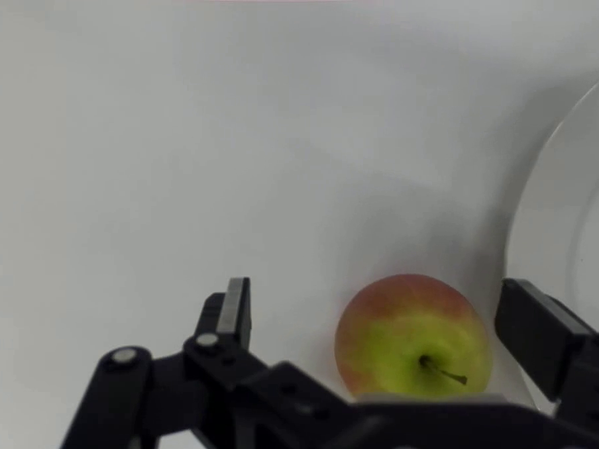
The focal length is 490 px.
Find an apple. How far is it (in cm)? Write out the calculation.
Pixel: (413, 351)
Edges: (335, 336), (488, 336)
Size in the image = 488 - 335 = 153 px
Actual size ≈ 6.4 cm
Distance = focal length · actual size / size in the image = 490 · 6.4 / 153 = 20.5 cm
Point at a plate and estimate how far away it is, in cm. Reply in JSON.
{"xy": [588, 232], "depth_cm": 25.6}
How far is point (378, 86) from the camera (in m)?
0.253
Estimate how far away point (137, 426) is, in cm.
9.2
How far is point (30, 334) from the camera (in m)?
0.254
